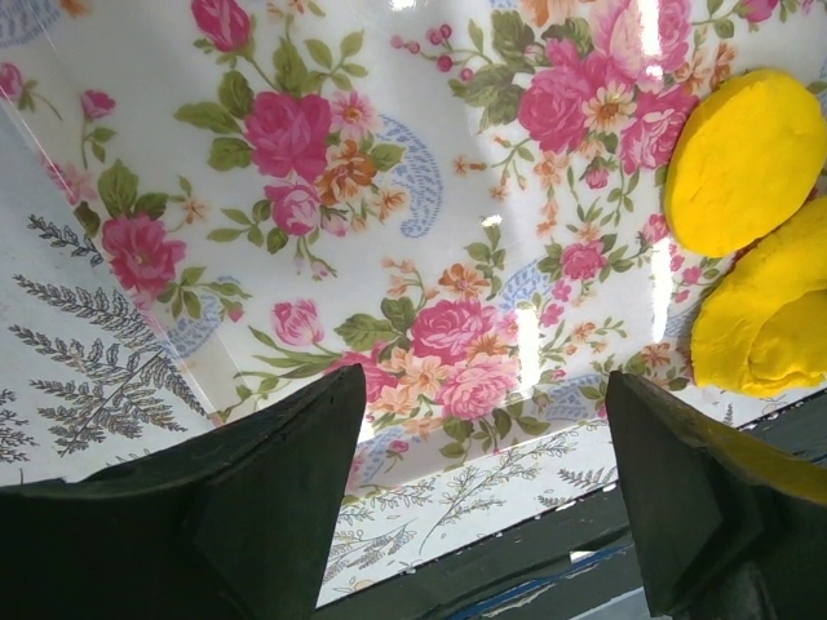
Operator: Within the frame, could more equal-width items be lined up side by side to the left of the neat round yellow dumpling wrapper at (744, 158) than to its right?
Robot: Yes.
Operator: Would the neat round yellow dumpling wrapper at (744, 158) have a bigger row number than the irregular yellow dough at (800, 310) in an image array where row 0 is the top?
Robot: No.
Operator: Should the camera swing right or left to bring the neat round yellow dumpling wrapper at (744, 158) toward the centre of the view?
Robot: Right.
